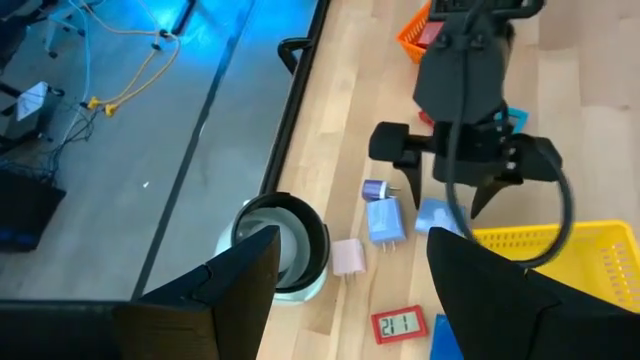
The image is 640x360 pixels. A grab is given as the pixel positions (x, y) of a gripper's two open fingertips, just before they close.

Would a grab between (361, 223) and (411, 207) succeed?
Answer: Yes

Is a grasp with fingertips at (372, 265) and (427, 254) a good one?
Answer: No

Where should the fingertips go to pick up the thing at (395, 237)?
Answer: [[363, 217], [407, 206]]

